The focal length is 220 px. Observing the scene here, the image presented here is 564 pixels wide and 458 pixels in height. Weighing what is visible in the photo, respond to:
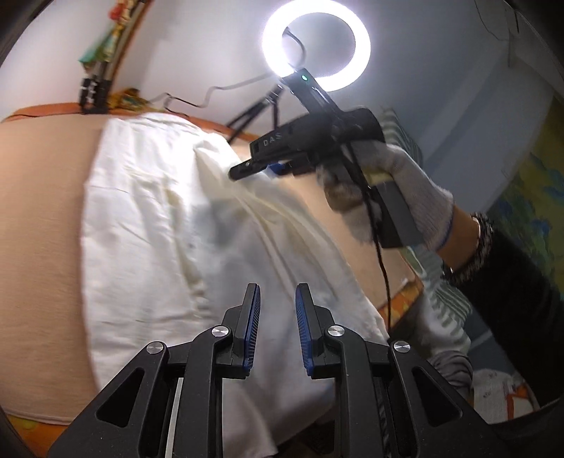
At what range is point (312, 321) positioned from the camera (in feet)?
0.287

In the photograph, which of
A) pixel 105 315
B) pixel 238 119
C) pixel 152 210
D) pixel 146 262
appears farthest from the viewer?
pixel 238 119

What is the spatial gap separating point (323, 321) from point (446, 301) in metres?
1.149

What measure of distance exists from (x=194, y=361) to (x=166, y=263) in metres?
0.146

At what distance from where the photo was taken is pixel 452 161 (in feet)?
3.686

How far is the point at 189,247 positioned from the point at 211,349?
0.160 metres

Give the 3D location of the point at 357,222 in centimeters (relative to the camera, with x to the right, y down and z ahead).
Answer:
(7.8, -1.2, 20.5)

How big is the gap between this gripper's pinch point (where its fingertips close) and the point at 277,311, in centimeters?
10.3

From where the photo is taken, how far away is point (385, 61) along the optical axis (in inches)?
21.57

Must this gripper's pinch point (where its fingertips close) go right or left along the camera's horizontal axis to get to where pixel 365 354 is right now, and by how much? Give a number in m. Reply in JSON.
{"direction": "right", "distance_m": 0.030}

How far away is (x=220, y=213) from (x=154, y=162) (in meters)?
0.137

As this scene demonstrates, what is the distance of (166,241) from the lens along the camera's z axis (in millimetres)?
196

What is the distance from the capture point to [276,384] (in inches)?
6.46

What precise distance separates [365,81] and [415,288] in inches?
28.29

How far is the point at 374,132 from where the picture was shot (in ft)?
0.539

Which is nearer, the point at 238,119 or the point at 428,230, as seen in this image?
the point at 428,230

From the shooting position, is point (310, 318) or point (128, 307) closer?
point (310, 318)

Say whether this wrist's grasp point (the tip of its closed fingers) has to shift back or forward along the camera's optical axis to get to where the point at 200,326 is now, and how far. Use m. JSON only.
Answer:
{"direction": "forward", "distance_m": 0.033}

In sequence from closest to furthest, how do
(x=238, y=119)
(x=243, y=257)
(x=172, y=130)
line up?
(x=243, y=257) → (x=172, y=130) → (x=238, y=119)

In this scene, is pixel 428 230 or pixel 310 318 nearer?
pixel 310 318

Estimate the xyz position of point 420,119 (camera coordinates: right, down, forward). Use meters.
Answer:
(0.789, -0.642, 0.907)

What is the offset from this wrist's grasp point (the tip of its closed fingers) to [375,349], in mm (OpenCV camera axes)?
(37, 9, -62)

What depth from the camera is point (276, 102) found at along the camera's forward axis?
469 mm

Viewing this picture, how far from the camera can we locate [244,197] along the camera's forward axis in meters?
0.313

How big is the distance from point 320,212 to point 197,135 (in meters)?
0.313

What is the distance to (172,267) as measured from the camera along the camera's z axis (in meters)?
0.184

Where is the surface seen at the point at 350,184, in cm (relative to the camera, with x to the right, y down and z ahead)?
(7.0, -4.8, 19.9)
